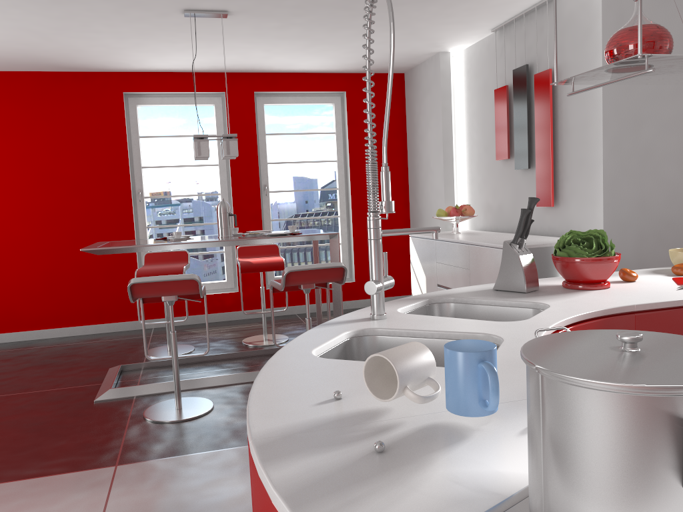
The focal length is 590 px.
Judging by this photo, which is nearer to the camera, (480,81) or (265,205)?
(480,81)

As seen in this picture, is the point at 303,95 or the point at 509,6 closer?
the point at 509,6

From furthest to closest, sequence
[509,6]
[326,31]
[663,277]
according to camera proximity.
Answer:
[326,31] → [509,6] → [663,277]

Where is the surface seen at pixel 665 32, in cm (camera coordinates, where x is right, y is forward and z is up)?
(106, 194, 73)

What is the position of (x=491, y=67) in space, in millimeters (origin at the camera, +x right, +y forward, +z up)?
(1318, 5184, 1651)

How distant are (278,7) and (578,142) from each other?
2308mm

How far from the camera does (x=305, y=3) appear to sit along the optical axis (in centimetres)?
411

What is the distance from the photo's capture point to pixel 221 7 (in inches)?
162

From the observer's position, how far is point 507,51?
4929 millimetres

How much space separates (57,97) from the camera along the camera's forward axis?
5742 mm

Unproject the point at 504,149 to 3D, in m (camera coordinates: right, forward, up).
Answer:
(1.37, 4.96, 0.90)

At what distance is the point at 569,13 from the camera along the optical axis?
4121 mm

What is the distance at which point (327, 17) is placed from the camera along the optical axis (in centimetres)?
444

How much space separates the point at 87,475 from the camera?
2781 mm

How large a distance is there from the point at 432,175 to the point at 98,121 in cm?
339

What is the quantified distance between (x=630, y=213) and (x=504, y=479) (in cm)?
309

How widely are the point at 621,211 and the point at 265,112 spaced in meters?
4.02

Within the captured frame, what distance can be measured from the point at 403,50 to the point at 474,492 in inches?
211

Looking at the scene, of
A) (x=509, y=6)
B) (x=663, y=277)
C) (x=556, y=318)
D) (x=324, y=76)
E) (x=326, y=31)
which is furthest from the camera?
(x=324, y=76)

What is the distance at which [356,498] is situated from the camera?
702 mm

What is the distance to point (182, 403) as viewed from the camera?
370cm

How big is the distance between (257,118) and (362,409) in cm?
572

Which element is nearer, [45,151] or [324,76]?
[45,151]
